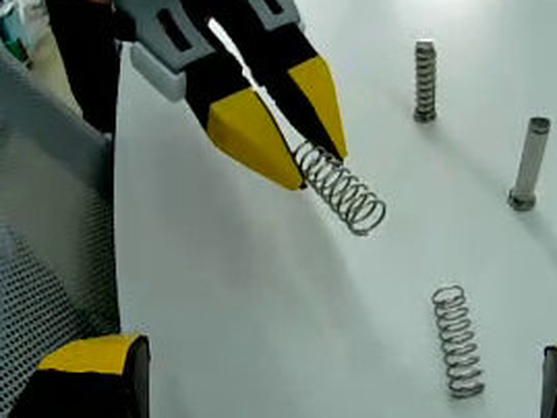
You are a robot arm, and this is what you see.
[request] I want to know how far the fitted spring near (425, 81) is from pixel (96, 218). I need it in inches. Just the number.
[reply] 10.2
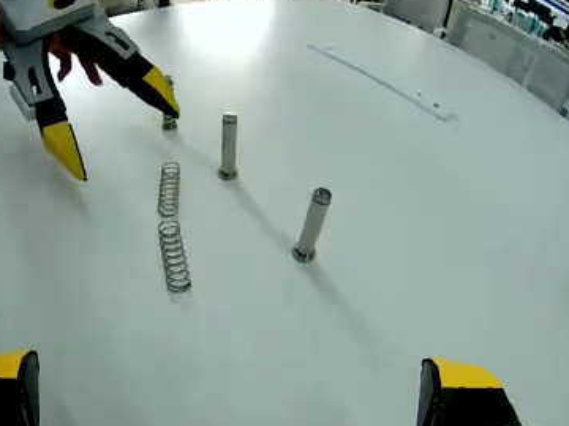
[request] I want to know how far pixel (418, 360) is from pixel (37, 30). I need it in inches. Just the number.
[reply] 14.2
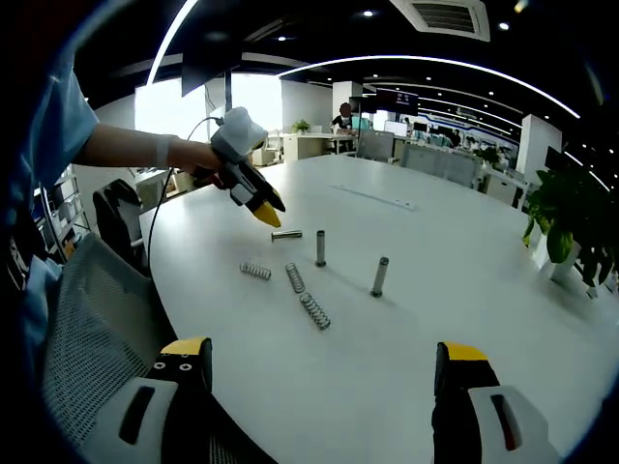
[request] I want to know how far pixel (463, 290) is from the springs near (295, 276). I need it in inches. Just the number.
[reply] 10.5
